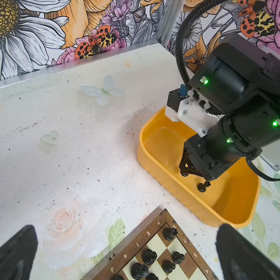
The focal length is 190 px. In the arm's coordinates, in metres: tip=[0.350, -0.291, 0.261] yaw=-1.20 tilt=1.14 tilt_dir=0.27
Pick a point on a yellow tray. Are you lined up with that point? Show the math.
Yellow tray: at (239, 197)
Where the gripper would land if lowered straight down: (92, 271)
Error right in the picture ≈ 0.286 m
Error up in the picture ≈ 0.115 m
Picture right, in the arm's axes = (cos(yaw), sin(yaw)) = (cos(-1.20), sin(-1.20)) = (0.362, -0.932)
Picture up, in the arm's axes = (-sin(yaw), cos(yaw)) = (0.932, 0.362)
Move = error right × picture right + error up × picture up = 0.286 × (0.362, -0.932) + 0.115 × (0.932, 0.362) = (0.211, -0.225) m
Target = tip + move = (0.350, -0.291) + (0.211, -0.225) = (0.561, -0.516) m
Length of the move = √(0.211² + (-0.225)²) = 0.308 m
Lined up (within 0.02 m)? 0.308 ≥ 0.02, so no
